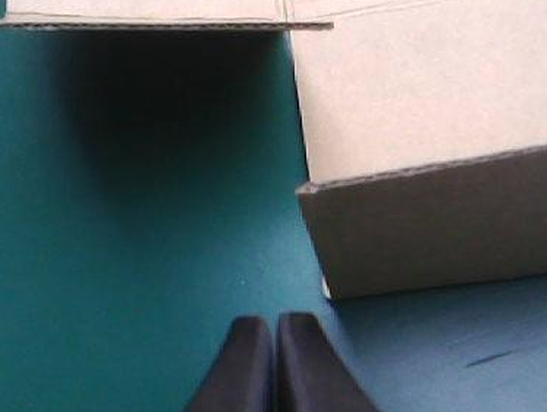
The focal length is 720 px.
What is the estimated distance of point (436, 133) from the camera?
234 millimetres

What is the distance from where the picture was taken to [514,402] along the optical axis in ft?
0.670

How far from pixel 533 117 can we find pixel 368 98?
53mm

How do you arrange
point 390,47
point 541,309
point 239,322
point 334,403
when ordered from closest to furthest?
point 334,403, point 239,322, point 541,309, point 390,47

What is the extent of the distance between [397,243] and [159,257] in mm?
88

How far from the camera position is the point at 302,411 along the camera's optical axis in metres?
0.087

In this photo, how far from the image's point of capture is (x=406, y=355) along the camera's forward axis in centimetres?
21.3

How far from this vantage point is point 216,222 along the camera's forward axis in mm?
236

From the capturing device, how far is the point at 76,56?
0.876 feet

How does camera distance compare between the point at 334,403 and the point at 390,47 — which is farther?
the point at 390,47

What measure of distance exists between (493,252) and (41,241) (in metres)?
0.145

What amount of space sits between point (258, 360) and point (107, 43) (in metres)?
0.196

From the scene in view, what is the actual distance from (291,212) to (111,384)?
7.7cm

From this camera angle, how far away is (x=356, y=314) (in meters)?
0.219

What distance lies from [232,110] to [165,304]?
2.77 inches

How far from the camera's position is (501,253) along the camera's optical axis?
19.3cm

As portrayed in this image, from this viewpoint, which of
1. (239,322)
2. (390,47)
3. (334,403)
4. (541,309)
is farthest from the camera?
(390,47)

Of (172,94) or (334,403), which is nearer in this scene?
(334,403)

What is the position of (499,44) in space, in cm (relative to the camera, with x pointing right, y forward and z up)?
(7.6, 24.2, 5.4)

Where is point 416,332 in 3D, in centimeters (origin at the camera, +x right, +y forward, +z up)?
(4.2, 21.4, -3.7)

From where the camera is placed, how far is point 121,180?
0.808ft

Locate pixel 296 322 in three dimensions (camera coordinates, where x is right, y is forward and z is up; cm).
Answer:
(0.4, 11.2, -1.8)
